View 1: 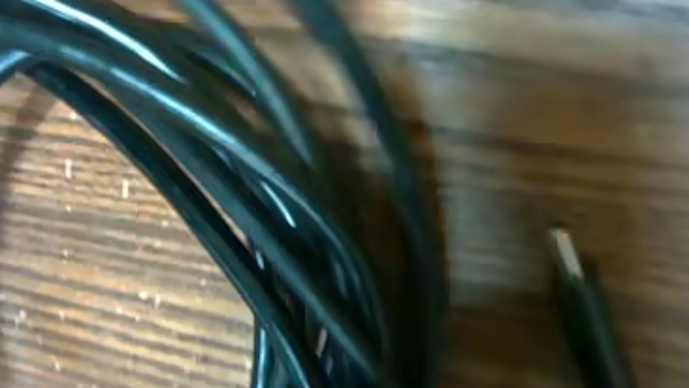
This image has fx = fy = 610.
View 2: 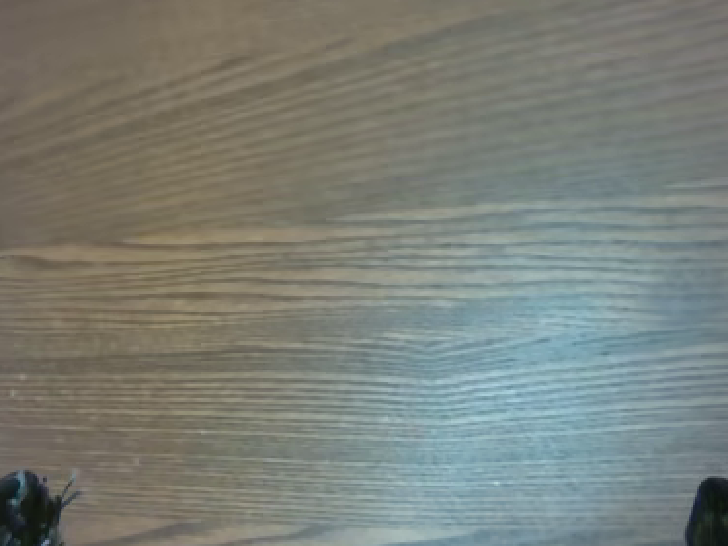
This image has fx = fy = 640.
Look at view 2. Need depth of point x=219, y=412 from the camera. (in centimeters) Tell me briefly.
The camera is 34.5 cm from point x=219, y=412.

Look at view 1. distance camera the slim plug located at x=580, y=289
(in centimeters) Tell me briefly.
8.9 cm, roughly.

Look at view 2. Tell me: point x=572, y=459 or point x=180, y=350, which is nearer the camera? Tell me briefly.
Point x=572, y=459, it seems.

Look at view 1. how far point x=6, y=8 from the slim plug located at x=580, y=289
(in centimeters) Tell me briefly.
The distance is about 10.0 cm.

